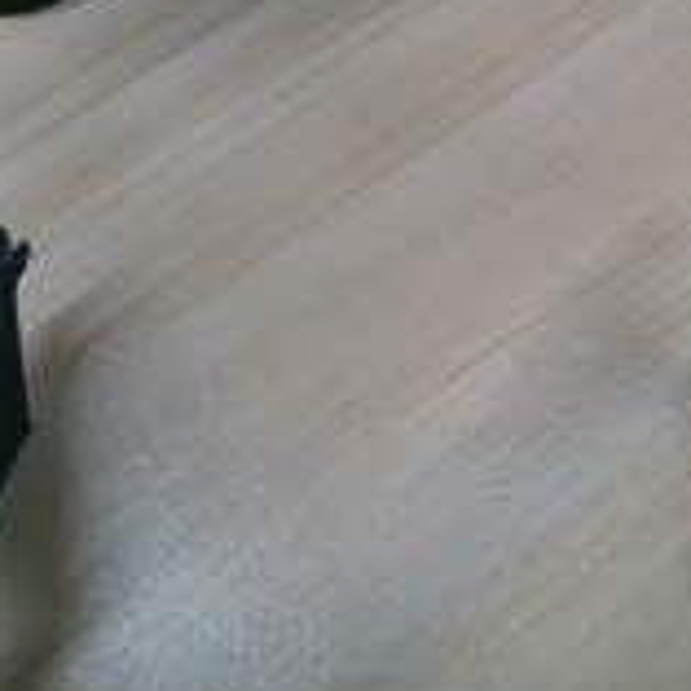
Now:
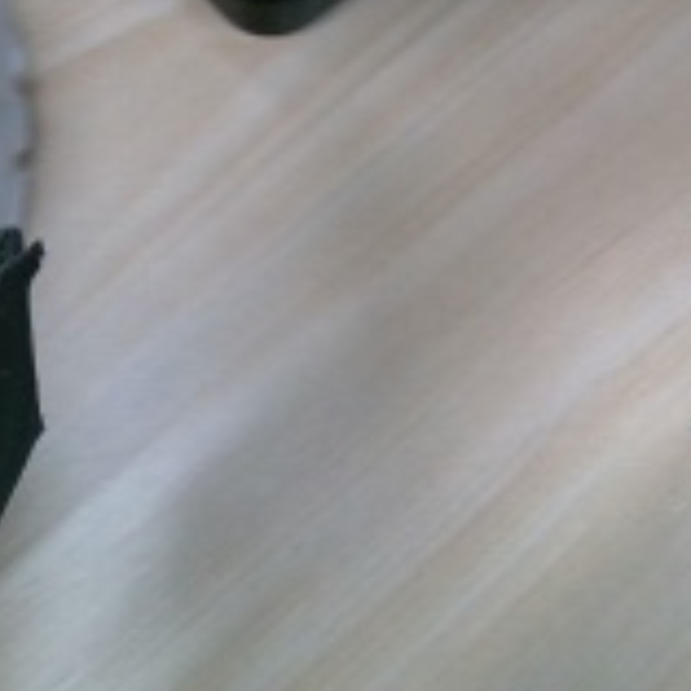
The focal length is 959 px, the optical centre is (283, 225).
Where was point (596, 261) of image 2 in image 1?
[471, 376]
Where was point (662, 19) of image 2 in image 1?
[593, 17]
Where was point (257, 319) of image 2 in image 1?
out of view
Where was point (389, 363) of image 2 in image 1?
[88, 538]
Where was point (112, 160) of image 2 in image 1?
out of view
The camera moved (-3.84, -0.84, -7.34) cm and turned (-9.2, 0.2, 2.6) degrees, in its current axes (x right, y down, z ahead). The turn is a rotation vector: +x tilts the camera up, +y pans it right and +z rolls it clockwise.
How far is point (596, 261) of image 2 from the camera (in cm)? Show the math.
In image 1: (471, 376)
Lens distortion: small
Corrected for the turn = (471, 376) rotated by (9.2, -0.2, -2.6) degrees = (468, 212)
Parallax in x = 468 - 596 = -128 px
Pixels from centre = 468 - 283 = 185 px
Depth = (focal length · move right - pixels from centre · move ahead) / parallax = (959 · (-3.84) - 185 · (-7.34)) / (-128) = (-3682.56 - (-1357.9)) / (-128) = -2324.66 / (-128) = 18.2 cm
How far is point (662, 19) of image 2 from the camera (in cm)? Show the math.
In image 1: (593, 17)
Lens distortion: small
Corrected for the turn = (593, 17) rotated by (9.2, -0.2, -2.6) degrees = (591, -166)
Parallax in y = -166 - 19 = -185 px
Pixels from centre = -166 - 225 = -391 px
Depth = (focal length · move down - pixels from centre · move ahead) / parallax = (959 · (-0.84) - (-391) · (-7.34)) / (-185) = (-805.56 - 2869.94) / (-185) = -3675.5 / (-185) = 19.9 cm
